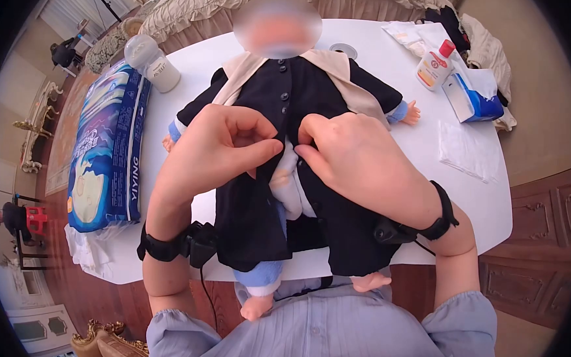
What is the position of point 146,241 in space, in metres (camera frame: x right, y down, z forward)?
(-0.148, 0.066, 0.167)

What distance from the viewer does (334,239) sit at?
220mm

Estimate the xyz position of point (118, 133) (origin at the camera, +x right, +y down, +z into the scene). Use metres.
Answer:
(-0.307, -0.086, 0.267)

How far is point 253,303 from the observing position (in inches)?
9.05

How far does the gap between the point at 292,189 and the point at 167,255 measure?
0.157 m

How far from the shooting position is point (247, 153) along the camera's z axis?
16.4cm

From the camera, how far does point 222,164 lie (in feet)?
0.492

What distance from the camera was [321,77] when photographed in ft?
0.773

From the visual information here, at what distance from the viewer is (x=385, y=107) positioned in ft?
0.882

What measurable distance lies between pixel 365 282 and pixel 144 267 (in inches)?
12.23

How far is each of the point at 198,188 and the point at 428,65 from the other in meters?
0.437

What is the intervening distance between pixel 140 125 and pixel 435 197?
506 mm

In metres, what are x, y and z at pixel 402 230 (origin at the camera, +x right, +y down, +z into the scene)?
(0.128, 0.056, 0.186)

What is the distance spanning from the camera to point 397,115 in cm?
27.7

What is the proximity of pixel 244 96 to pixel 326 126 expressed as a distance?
0.142m

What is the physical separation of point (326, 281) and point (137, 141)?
0.471 m

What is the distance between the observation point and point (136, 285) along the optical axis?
28.9 centimetres

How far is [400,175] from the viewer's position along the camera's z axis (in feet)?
0.462
